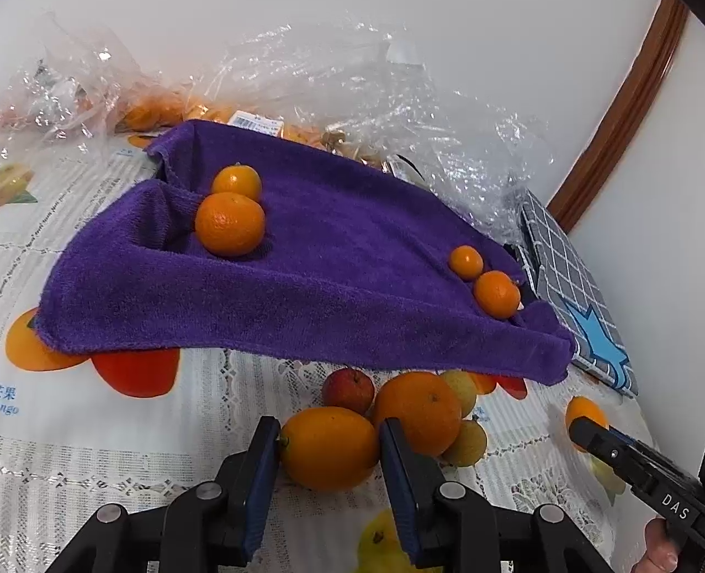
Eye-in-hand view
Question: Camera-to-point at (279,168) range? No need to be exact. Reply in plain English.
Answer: Looks like 293 mm.

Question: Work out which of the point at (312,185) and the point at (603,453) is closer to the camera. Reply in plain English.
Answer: The point at (603,453) is nearer the lens.

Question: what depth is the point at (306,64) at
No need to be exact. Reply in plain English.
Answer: Roughly 355 mm.

